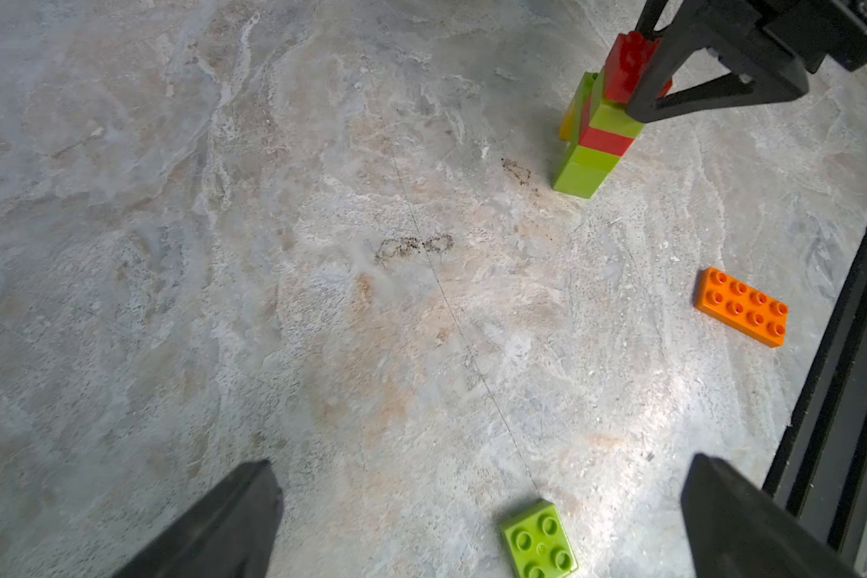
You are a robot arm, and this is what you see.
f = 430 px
Operator: If the robot exchanged the positions of the orange brick located at (741, 306) and the loose lime brick located at (539, 547), would the loose lime brick located at (539, 547) appear on the right or left of the orange brick located at (741, 306)?
a: left b: right
Robot: b
Operator: Does nudging the orange brick located at (741, 306) on its right side, as the camera sees it, move it farther or closer, relative to the giraffe?
a: closer b: farther
Robot: a
Operator: Viewing this photo on a small screen that starts at the top and scrolls down, which of the giraffe or the loose lime brick located at (539, 547) comes into view last?
a: the loose lime brick b: the giraffe
Robot: a
